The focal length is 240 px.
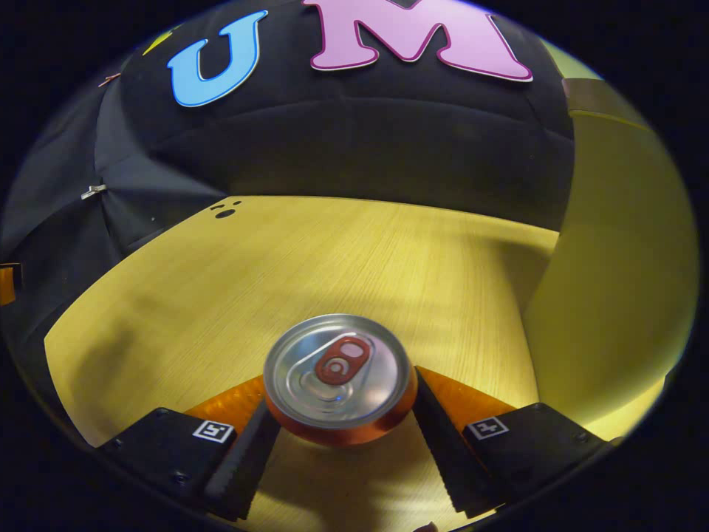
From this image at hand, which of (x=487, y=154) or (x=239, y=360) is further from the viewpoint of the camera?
(x=487, y=154)

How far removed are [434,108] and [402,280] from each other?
0.322 meters

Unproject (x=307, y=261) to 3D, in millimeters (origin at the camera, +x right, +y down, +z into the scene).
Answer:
(-68, -8, 341)

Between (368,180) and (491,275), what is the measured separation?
1.089ft

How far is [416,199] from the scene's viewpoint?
48.2cm

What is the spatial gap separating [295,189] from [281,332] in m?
0.455

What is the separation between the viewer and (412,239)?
1.233 feet

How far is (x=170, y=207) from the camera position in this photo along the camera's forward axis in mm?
585

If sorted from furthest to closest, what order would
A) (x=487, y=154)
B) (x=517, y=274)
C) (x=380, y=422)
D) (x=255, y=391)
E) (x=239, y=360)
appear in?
(x=487, y=154) → (x=517, y=274) → (x=239, y=360) → (x=255, y=391) → (x=380, y=422)

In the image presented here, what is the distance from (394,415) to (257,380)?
0.081m

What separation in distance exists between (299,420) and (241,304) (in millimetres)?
226

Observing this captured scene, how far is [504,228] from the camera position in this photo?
39.9 centimetres

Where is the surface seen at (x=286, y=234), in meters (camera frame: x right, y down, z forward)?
(-0.123, -0.065, 0.415)

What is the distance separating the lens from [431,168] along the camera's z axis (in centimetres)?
40.0

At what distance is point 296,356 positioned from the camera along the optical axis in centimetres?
8.9

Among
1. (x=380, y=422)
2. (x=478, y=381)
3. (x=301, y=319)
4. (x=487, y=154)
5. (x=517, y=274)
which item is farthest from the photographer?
(x=487, y=154)

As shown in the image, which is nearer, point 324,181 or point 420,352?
point 420,352

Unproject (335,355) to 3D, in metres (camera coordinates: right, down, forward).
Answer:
(-0.007, 0.041, 0.089)

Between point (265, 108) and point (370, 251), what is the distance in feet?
1.297

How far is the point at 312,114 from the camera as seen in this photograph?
14.17 inches

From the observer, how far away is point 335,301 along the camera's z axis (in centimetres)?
26.6

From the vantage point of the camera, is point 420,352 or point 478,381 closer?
point 478,381

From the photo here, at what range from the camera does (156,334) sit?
206mm
